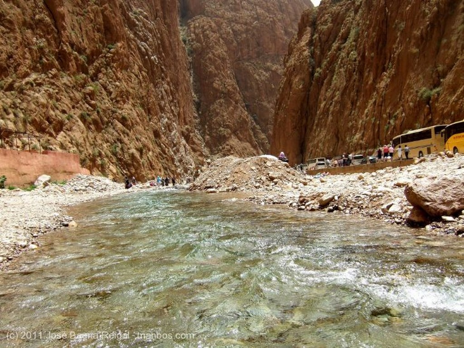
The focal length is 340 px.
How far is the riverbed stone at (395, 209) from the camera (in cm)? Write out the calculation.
Opposite edges: (388, 210), (401, 209)
Actual size ≈ 34.2 cm
Size in pixels = √((401 − 388)² + (210 − 209)²) = 13 px
Distance = focal length × actual size ÷ size in pixels = 340 × 34.2 ÷ 13 = 894.5 cm
